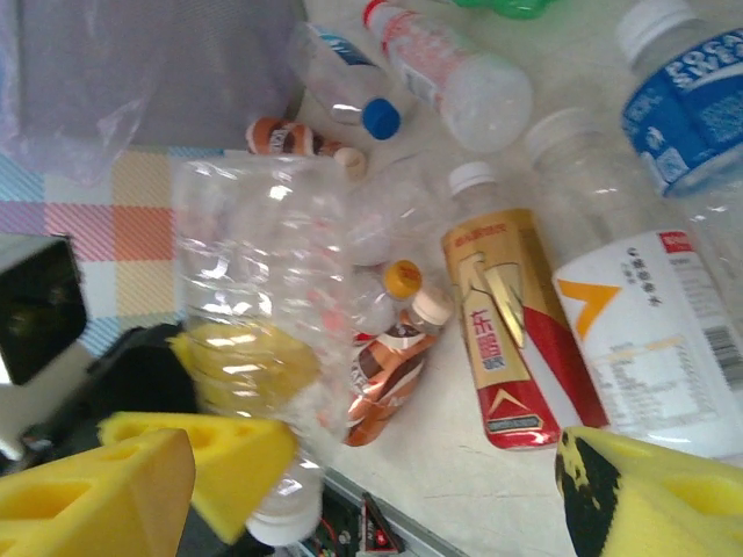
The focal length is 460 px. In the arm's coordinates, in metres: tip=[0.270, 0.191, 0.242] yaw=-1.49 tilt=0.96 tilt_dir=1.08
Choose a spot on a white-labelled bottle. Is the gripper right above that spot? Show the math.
White-labelled bottle: pixel (654, 331)
Going straight down, the gripper lands at: (668, 355)
Offset right in the image ~ -0.005 m
Offset up in the image ~ 0.010 m
Image right, in the arm's axes = (cos(yaw), sin(yaw)) = (cos(-1.49), sin(-1.49)) = (0.081, -0.997)
Image up, in the arm's axes = (-sin(yaw), cos(yaw)) = (0.997, 0.081)
Move = offset right * image right + offset up * image up = -0.005 * (0.081, -0.997) + 0.010 * (0.997, 0.081) = (0.010, 0.006) m
New position = tip + move = (0.270, 0.191) + (0.010, 0.006) = (0.280, 0.197) m
Distance to move = sqrt(0.010**2 + 0.006**2) = 0.012 m
Lined up (within 0.02 m)? 0.012 < 0.02, so yes
